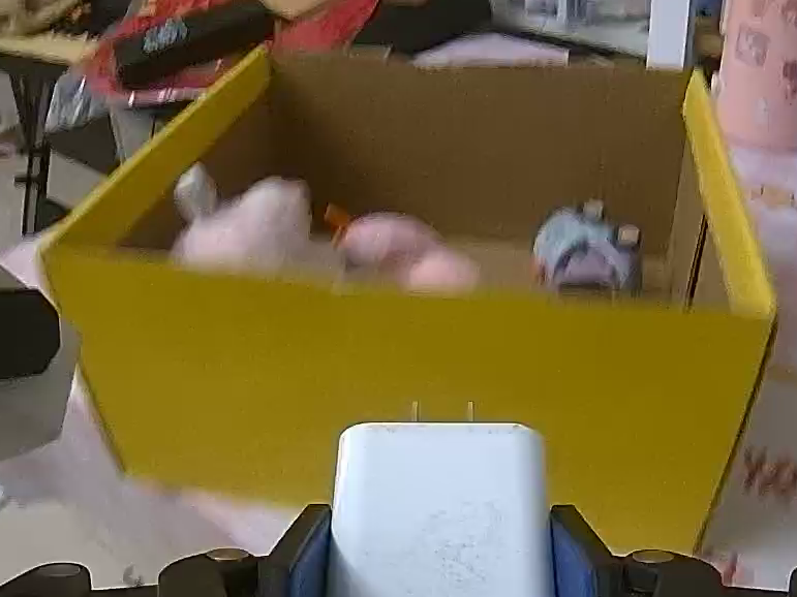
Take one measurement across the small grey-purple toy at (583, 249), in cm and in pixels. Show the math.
Real span ~ 5.5 cm
Endpoints: (531, 249), (639, 249)
Apparent span = 639 - 531 = 108 px
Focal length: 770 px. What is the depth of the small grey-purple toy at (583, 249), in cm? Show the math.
Distance = focal length * real span / apparent span = 770 * 5.5 / 108 = 39.2 cm
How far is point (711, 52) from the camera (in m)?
0.677
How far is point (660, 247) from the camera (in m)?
0.432
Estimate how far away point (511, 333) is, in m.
0.221
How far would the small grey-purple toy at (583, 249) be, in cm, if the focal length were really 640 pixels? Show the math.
Distance = focal length * real span / apparent span = 640 * 5.5 / 108 = 32.6 cm
